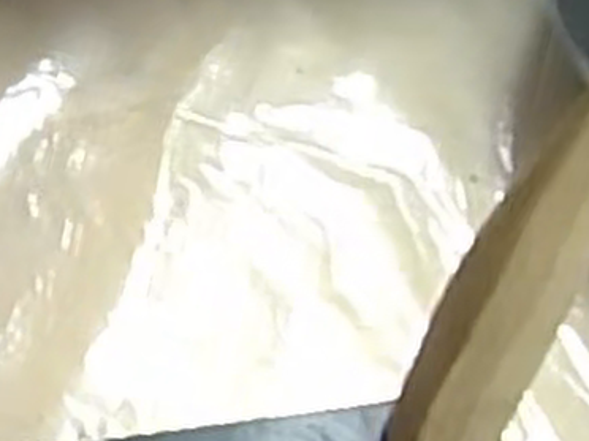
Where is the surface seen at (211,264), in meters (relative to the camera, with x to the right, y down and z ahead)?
(-0.027, 0.014, 0.407)

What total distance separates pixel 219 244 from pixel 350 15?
124 mm

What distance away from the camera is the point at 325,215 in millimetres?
427

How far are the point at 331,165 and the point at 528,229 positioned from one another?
0.177m

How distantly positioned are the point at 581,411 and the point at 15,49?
23.1 cm

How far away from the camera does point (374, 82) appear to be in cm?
46.6

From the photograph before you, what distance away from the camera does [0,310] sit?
38.9 centimetres

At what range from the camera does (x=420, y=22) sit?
1.606 ft

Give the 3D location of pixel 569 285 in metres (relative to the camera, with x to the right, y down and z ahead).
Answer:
(0.060, 0.014, 0.285)

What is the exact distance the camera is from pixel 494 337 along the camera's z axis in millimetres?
298

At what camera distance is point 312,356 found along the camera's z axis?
394 millimetres

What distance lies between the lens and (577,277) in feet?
0.929

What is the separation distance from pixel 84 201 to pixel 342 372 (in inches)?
4.02

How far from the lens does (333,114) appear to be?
1.490 ft

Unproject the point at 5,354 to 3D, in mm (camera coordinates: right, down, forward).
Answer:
(-87, 41, 379)

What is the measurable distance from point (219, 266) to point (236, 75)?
8.6 cm

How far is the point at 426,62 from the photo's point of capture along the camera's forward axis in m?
0.477
